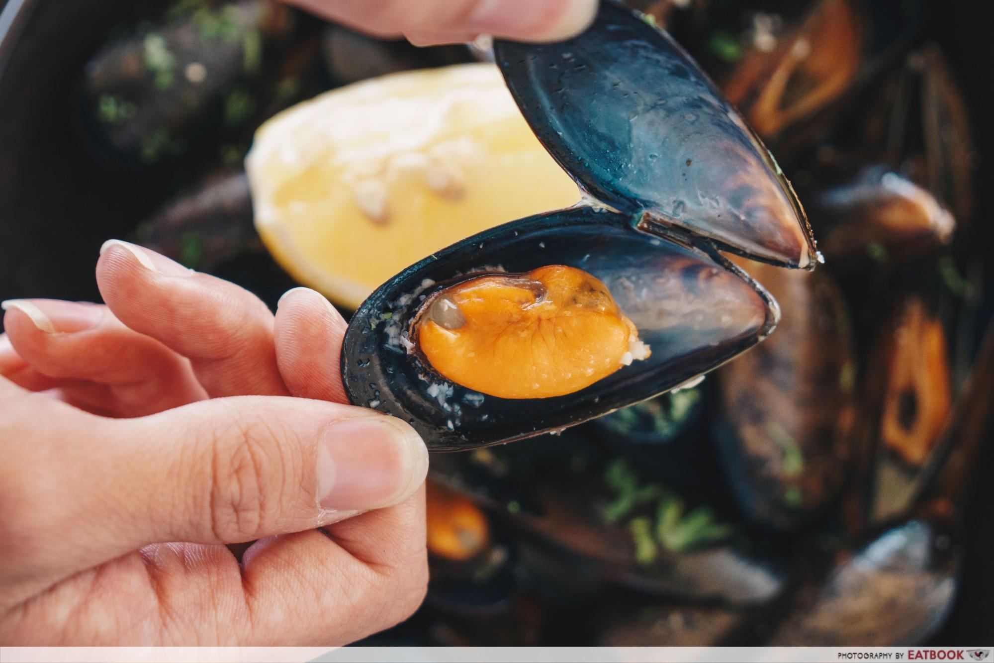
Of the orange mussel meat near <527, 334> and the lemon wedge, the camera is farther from the lemon wedge.
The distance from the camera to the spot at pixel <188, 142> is 8.4 in.
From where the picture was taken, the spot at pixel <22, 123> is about 7.7 in away.
